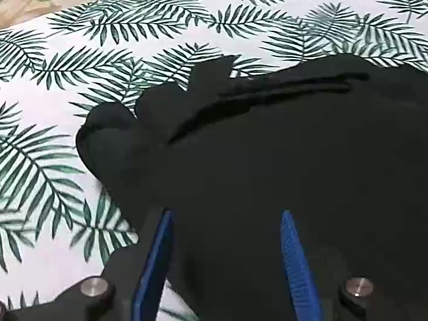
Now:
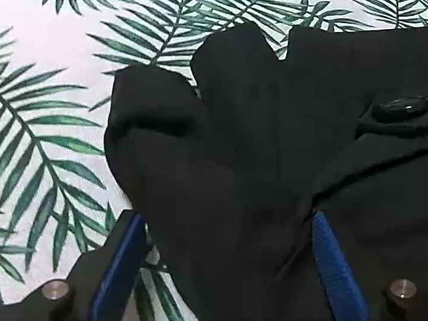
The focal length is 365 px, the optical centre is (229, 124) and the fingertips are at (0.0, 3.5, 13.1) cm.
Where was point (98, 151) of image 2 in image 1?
[79, 171]
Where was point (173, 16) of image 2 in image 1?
[126, 83]
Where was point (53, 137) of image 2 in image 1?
[51, 166]
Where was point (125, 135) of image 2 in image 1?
[86, 138]
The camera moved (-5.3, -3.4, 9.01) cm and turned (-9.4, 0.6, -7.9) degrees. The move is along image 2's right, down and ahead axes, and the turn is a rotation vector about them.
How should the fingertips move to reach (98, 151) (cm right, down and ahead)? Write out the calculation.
Same point in image 1: (79, 171)
Lens distortion: large, but it mostly cancels out here
Without the rotation = (79, 171) rotated by (9.4, -0.6, 7.9) degrees = (74, 90)
Parallax in y = 90 - 151 = -61 px
Pixels from centre = 90 - 124 = -34 px
Depth = (focal length * move down - pixels from centre * move ahead) / parallax = (365 * (-3.4) - (-34) * 9.01) / (-61) = (-1241 - (-306.34)) / (-61) = -934.66 / (-61) = 15.3 cm
Right of the camera: about -5.7 cm
Down from the camera: about 1.2 cm
From the fingertips = (right, down, depth) - fingertips = (-5.7, 1.2, 15.3) - (0.0, 3.5, 13.1) = (-5.7, -2.3, 2.2) cm
Is that point where the fingertips would close? no
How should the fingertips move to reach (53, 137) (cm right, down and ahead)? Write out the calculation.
Same point in image 1: (51, 166)
Lens distortion: large, but it mostly cancels out here
Without the rotation = (51, 166) rotated by (9.4, -0.6, 7.9) degrees = (46, 81)
Parallax in y = 81 - 137 = -56 px
Pixels from centre = 81 - 124 = -43 px
Depth = (focal length * move down - pixels from centre * move ahead) / parallax = (365 * (-3.4) - (-43) * 9.01) / (-56) = (-1241 - (-387.43)) / (-56) = -853.57 / (-56) = 15.2 cm
Right of the camera: about -8.0 cm
Down from the camera: about 0.6 cm
From the fingertips = (right, down, depth) - fingertips = (-8.0, 0.6, 15.2) - (0.0, 3.5, 13.1) = (-8.0, -2.9, 2.1) cm
Is that point where the fingertips would close? no
